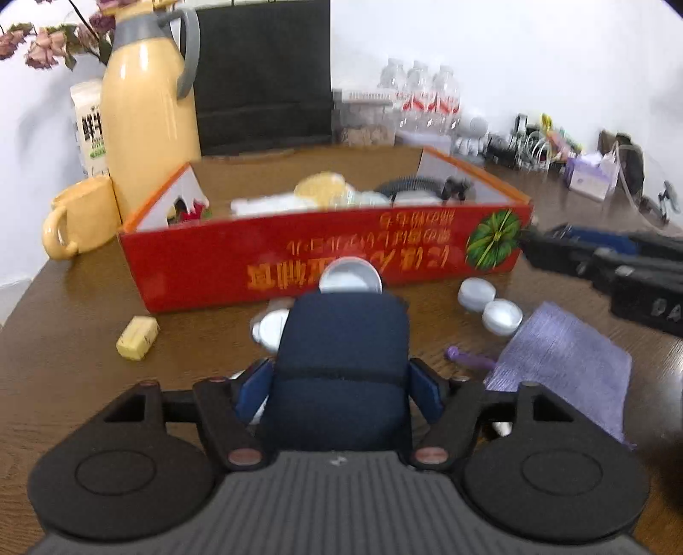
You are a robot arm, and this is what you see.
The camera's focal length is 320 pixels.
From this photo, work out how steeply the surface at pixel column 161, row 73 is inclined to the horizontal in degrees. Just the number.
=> 75
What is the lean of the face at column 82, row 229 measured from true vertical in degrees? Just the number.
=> 1
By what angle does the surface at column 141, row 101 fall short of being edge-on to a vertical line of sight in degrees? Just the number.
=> 4
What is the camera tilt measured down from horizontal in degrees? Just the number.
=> 34
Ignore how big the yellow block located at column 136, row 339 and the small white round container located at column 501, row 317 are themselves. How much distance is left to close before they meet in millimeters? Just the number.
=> 233
